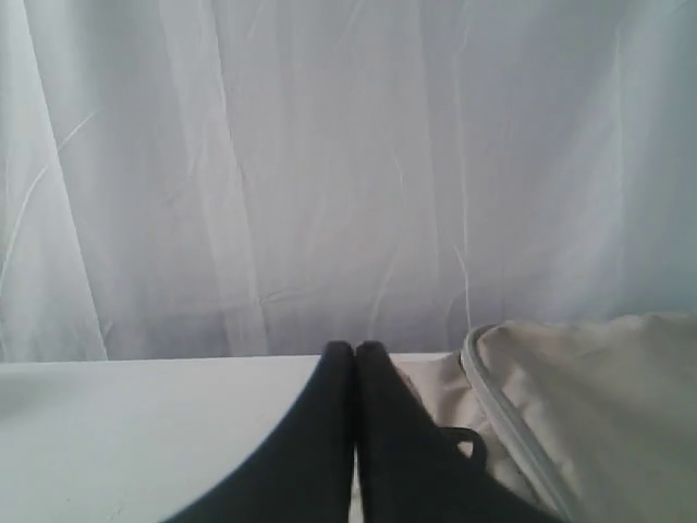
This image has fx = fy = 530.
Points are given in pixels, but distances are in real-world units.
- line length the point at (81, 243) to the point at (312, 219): 0.347m
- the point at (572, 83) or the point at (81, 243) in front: the point at (572, 83)
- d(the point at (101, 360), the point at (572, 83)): 0.792m
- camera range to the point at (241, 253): 0.783m
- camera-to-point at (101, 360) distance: 0.853m
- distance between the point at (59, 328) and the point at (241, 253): 0.323m
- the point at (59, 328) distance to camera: 0.845m
